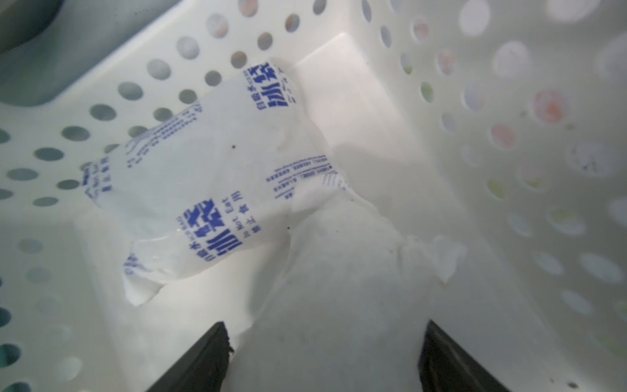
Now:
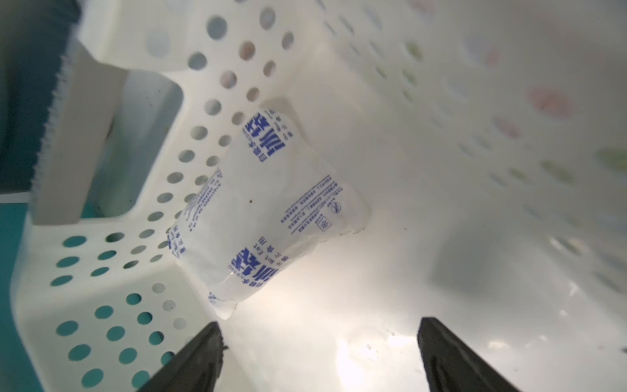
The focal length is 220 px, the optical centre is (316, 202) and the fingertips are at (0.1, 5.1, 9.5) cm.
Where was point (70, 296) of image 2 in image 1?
out of view
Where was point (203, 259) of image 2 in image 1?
[139, 204]
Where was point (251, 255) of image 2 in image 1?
[216, 210]
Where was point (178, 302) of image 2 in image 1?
[57, 274]
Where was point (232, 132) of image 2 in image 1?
[227, 72]
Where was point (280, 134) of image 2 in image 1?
[284, 94]
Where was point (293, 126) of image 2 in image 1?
[297, 94]
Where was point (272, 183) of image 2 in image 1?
[266, 136]
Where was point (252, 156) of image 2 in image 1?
[249, 101]
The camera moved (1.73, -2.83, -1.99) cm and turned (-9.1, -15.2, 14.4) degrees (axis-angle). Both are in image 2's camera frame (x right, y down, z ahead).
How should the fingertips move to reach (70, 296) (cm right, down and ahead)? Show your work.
Same point in image 1: out of view, so can't triangulate
Estimated depth ≈ 12.6 cm
Right of the camera ≈ -14.1 cm
Down from the camera ≈ 5.0 cm
From the fingertips = (right, down, depth) − fingertips = (-14.1, 5.0, 12.6) − (0.1, 5.1, 9.5) = (-14.2, -0.1, 3.1) cm
Would closing now pinch that exact spot? no
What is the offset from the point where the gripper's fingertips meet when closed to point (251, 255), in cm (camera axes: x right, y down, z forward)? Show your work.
Same point in image 1: (216, 210)
Lens distortion: small
Without the rotation = (216, 210) rotated by (9.1, 15.2, -14.4) degrees = (280, 192)
Parallax in y = 192 − 255 = -63 px
Pixels from centre = 192 − 202 = -10 px
Depth = (focal length × move down − pixels from centre × move ahead) / parallax = (220 × (-2.83) − (-10) × (-1.99)) / (-63) = (-622.6 − 19.9) / (-63) = -642.5 / (-63) = 10.2 cm
Right of the camera ≈ -3.0 cm
Down from the camera ≈ 2.3 cm
From the fingertips = (right, down, depth) − fingertips = (-3.0, 2.3, 10.2) − (0.1, 5.1, 9.5) = (-3.1, -2.8, 0.7) cm
Would closing now pinch that exact spot? no
